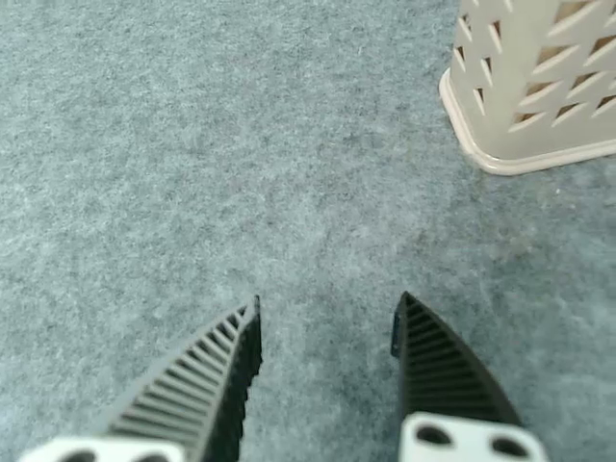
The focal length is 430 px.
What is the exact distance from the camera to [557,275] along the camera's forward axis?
0.156 meters

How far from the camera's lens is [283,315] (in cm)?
16.8

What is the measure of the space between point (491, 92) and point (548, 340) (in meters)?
0.088

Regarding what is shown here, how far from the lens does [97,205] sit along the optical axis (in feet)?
0.686

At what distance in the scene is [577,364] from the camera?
0.471 ft

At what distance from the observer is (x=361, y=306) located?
0.539 ft

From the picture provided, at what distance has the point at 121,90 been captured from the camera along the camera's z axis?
0.243m

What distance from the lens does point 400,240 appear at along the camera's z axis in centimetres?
17.2

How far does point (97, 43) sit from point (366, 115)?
0.595 ft

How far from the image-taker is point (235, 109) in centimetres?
22.0

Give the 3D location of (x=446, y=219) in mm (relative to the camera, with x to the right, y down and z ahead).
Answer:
(56, -6, 173)

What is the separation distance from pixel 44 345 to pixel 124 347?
37mm

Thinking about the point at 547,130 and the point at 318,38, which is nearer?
the point at 547,130

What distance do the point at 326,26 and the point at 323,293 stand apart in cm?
14.9

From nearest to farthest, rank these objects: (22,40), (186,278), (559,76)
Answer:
(559,76) < (186,278) < (22,40)

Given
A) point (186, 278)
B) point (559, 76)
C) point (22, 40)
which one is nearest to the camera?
point (559, 76)

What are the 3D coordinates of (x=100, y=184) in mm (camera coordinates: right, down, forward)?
(-101, -25, 214)

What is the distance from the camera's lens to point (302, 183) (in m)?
0.193

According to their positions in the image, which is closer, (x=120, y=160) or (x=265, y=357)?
(x=265, y=357)

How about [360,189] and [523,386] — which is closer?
[523,386]

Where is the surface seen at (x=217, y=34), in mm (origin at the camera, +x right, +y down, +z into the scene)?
(-51, -115, 248)

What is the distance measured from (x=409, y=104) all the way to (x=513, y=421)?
0.155m

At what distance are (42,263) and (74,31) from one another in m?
0.167
